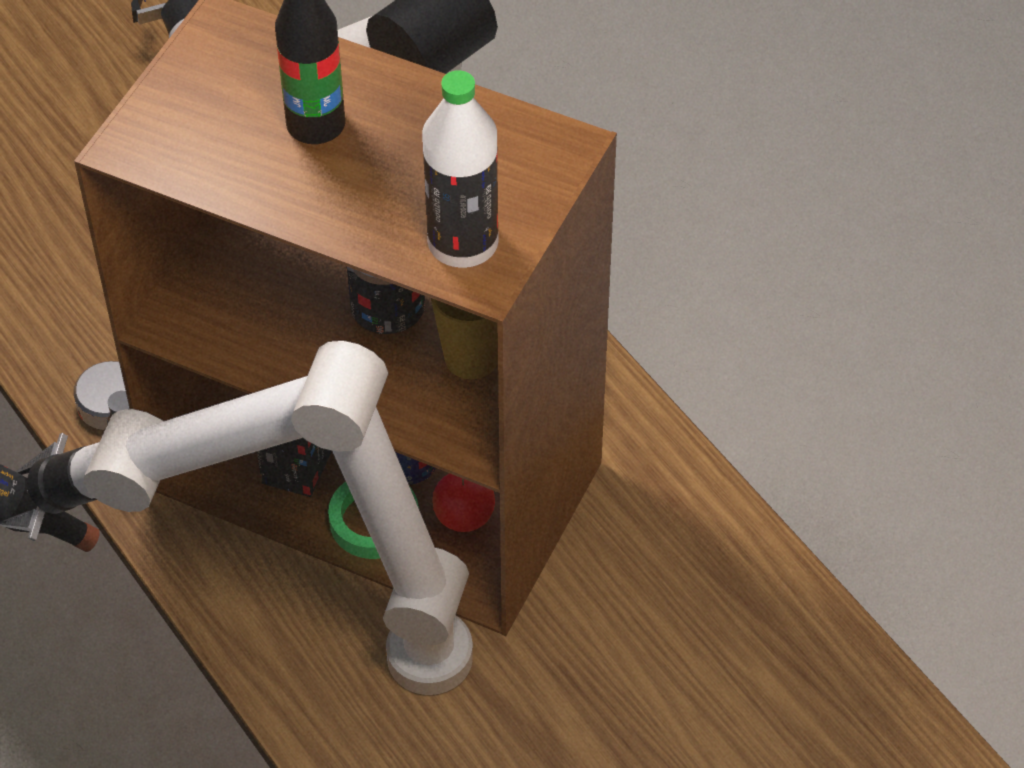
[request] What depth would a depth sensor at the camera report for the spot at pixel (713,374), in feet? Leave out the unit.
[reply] 13.2
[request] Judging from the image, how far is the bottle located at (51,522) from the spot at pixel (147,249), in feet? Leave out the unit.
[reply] 1.1
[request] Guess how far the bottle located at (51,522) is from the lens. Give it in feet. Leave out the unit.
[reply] 8.9
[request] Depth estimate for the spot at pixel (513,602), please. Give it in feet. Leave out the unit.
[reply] 9.0
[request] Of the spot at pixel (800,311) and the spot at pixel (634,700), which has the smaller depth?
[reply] spot at pixel (634,700)
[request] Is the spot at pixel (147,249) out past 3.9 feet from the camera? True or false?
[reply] true
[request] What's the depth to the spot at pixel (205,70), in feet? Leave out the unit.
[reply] 8.1
